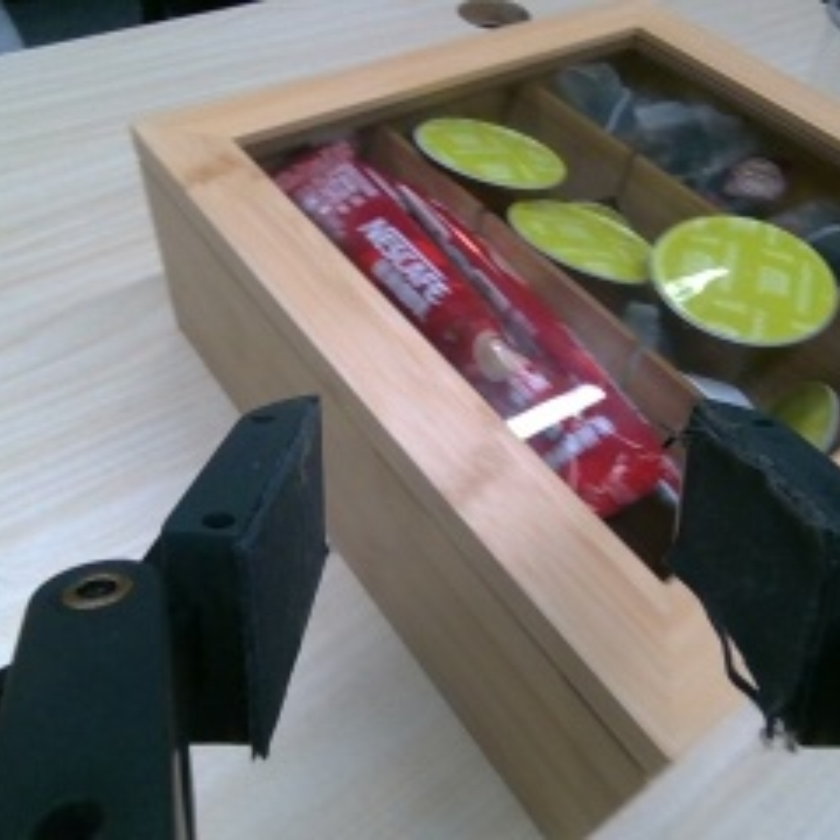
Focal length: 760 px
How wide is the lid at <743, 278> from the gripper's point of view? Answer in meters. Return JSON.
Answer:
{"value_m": 0.053}
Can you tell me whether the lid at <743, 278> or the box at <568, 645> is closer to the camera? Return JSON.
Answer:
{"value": "box"}
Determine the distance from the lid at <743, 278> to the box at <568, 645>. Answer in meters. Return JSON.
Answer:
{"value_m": 0.132}
